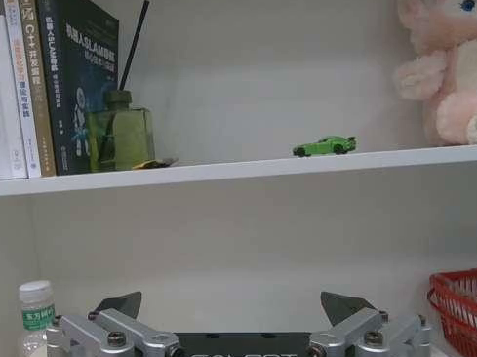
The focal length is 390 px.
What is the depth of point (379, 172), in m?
0.688
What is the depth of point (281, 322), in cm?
72.9
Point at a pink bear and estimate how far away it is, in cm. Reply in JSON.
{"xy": [463, 54], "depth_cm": 54.6}
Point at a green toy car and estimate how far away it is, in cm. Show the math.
Location: (325, 146)
Edge pixels: (293, 147), (356, 144)
Apparent span = sqrt((356 - 293)^2 + (147 - 144)^2) = 63 px
True span: about 8.1 cm
Distance from the camera = focal length * true span / apparent span = 390 * 8.1 / 63 = 50.1 cm
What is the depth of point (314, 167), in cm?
45.3
